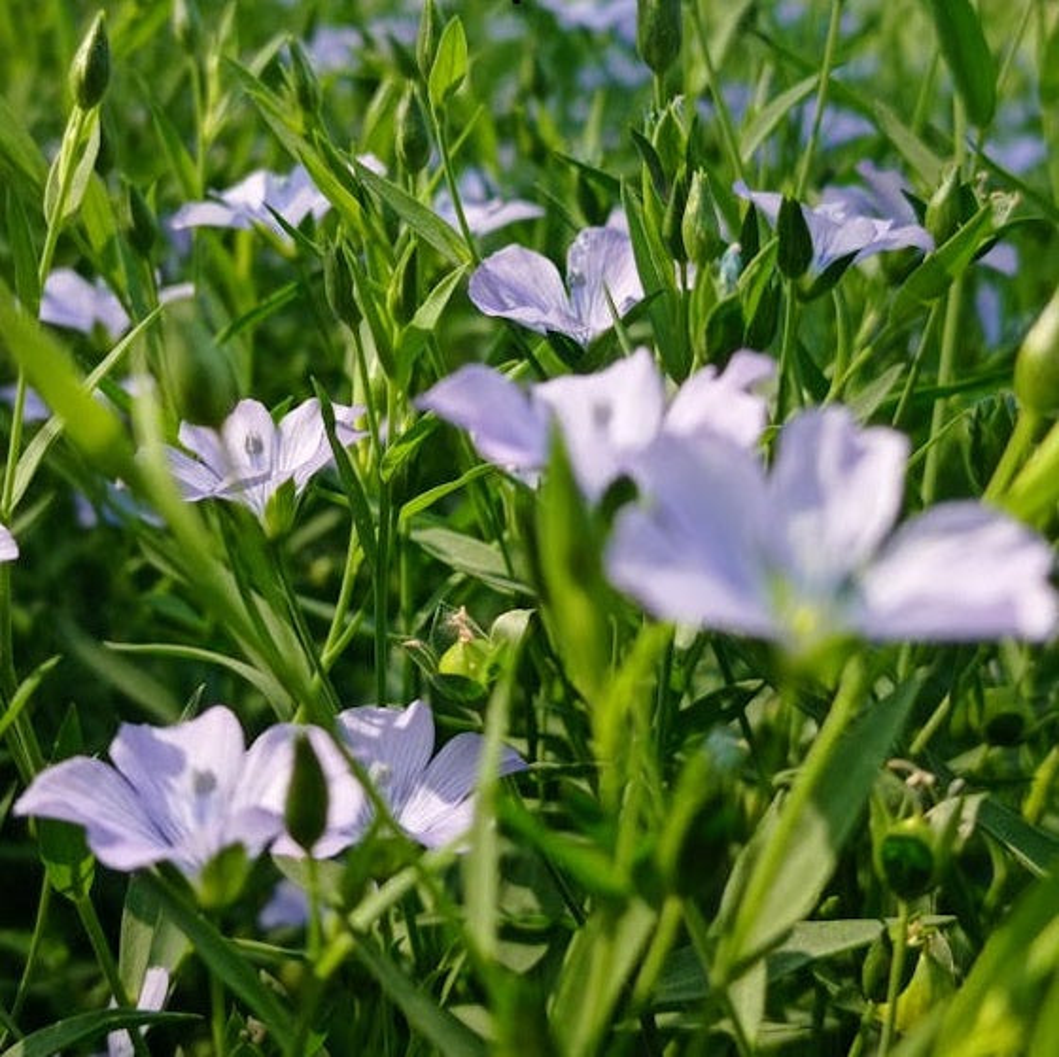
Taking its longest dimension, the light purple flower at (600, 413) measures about 27 millimeters.
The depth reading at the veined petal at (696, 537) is 183 millimeters.
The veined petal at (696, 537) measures 12 millimeters across.
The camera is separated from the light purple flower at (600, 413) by 207 millimeters.
